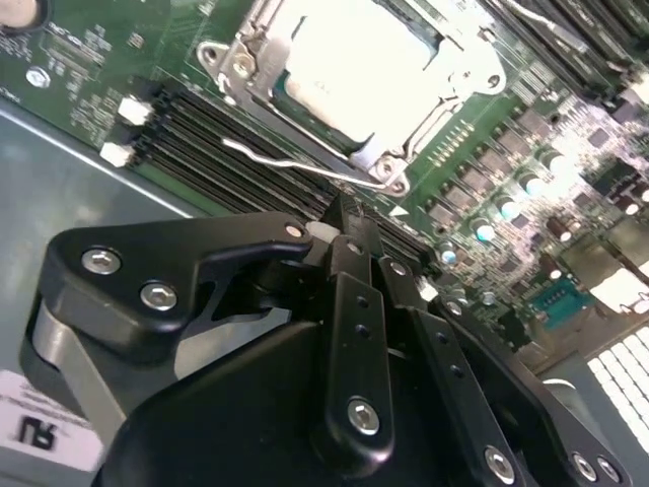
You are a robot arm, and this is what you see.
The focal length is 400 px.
Tell me the distance from the camera to the point at [494, 205]. 18.4 centimetres
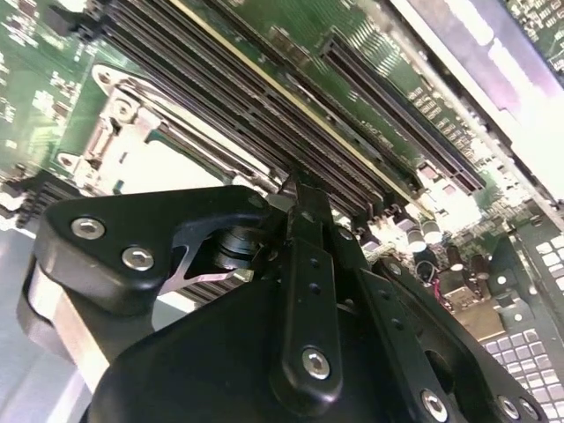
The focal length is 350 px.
Tell me the distance from the camera to the point at [441, 256]. 18.8 centimetres
